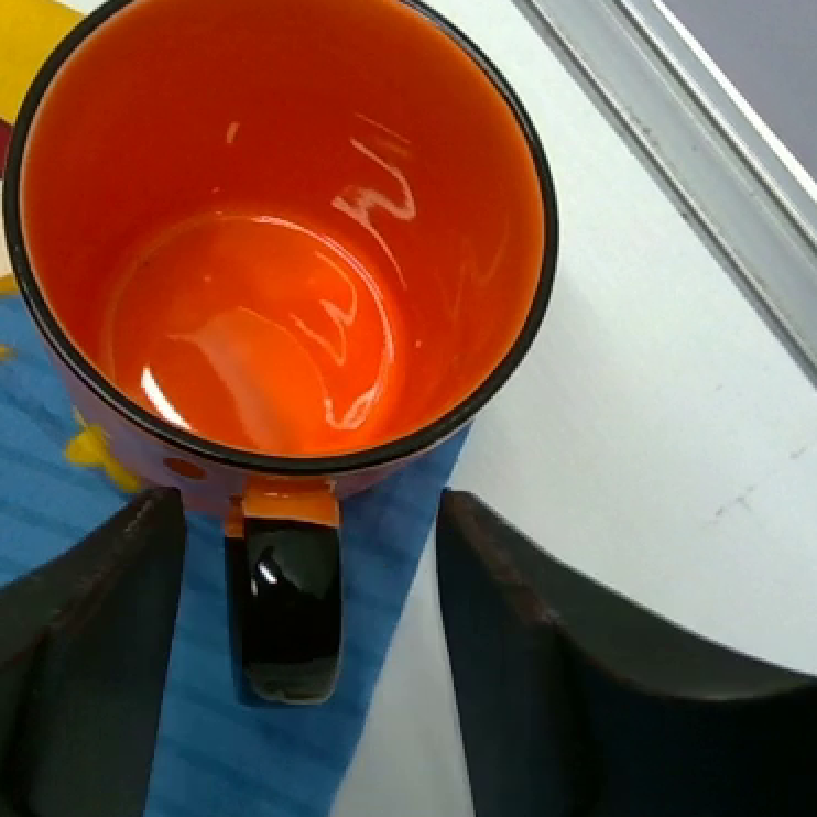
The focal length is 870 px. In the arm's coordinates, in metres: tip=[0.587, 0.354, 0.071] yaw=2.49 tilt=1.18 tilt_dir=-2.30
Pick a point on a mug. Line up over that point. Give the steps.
Mug: at (280, 212)
Going straight down, the gripper lands at: (305, 505)
Gap right in the image ≈ -0.003 m
Gap up in the image ≈ 0.065 m
Image right, in the arm's axes = (cos(yaw), sin(yaw)) = (cos(2.49), sin(2.49)) = (-0.795, 0.606)
Image up, in the arm's axes = (-sin(yaw), cos(yaw)) = (-0.606, -0.795)
Move = gap right × image right + gap up × image up = -0.003 × (-0.795, 0.606) + 0.065 × (-0.606, -0.795) = (-0.037, -0.053) m
Goal = tip + move = (0.587, 0.354) + (-0.037, -0.053) = (0.550, 0.301) m
Length of the move = √((-0.037)² + (-0.053)²) = 0.065 m
Lined up before moving (within 0.02 m)? 0.065 ≥ 0.02, so no
